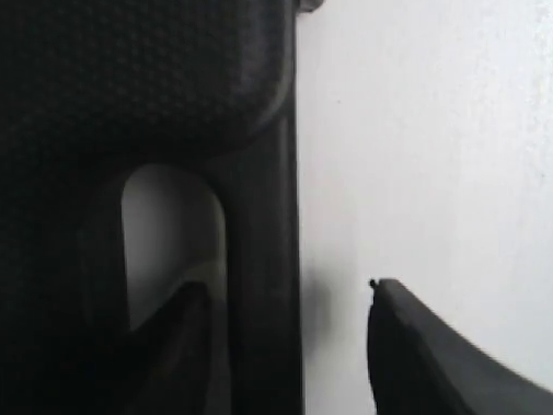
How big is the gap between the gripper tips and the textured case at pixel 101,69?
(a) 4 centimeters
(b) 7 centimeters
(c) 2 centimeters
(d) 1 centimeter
(b)
